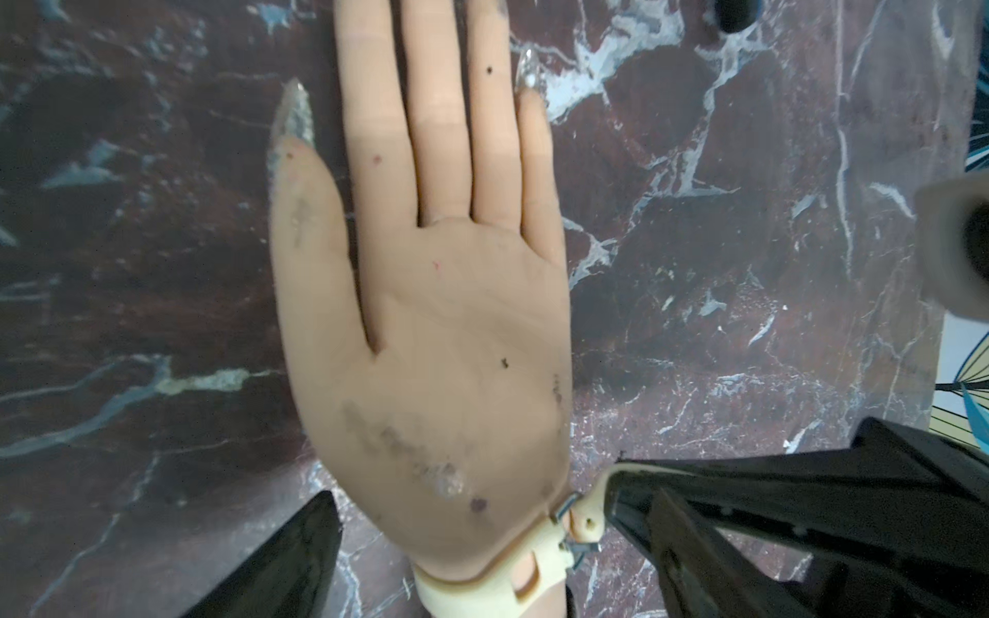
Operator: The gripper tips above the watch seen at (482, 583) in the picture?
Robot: Yes.
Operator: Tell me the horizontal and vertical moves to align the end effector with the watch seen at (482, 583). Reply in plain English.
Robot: That's 0.3 cm left and 1.5 cm down.
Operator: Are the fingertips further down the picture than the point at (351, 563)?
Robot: No.
